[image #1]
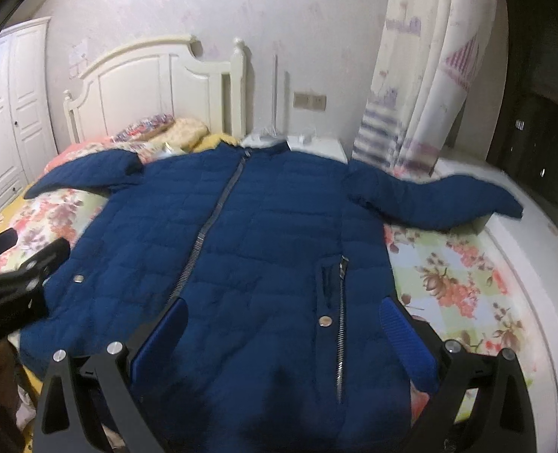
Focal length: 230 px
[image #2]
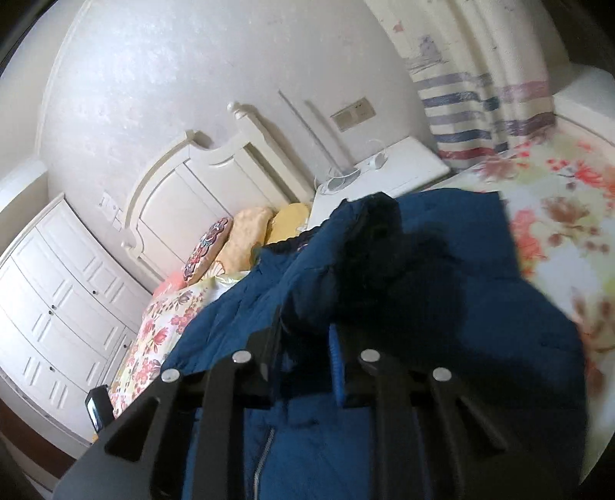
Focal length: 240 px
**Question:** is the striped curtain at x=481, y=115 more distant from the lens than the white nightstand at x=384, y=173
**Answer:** No.

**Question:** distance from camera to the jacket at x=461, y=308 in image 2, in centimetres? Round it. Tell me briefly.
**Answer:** The camera is 15 cm from the jacket at x=461, y=308 in image 2.

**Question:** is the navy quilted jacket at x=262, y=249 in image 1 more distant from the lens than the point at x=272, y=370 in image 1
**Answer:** Yes.

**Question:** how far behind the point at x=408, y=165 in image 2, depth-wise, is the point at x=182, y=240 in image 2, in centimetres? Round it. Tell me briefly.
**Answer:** The point at x=182, y=240 in image 2 is 69 cm farther back.

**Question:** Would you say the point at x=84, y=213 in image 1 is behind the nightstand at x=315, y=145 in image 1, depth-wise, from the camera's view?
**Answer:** No.

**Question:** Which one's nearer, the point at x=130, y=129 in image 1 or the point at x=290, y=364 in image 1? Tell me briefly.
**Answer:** The point at x=290, y=364 in image 1 is the nearer one.

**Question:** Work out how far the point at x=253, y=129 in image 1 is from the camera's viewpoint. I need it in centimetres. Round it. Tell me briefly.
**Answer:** 126 cm or so.

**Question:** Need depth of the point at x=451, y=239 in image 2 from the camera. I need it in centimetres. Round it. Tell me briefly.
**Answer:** About 19 cm.

